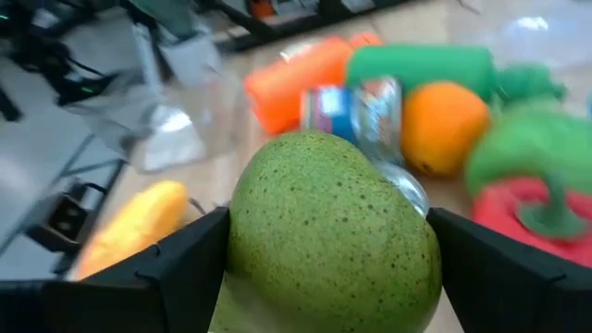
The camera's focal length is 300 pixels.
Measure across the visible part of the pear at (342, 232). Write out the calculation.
Actual size ≈ 6.1 cm
Endpoints: (229, 232), (434, 232)
Apparent size = 434 - 229 = 205 px
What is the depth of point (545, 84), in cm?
24.9
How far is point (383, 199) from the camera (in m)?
0.085
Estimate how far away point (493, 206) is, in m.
0.154
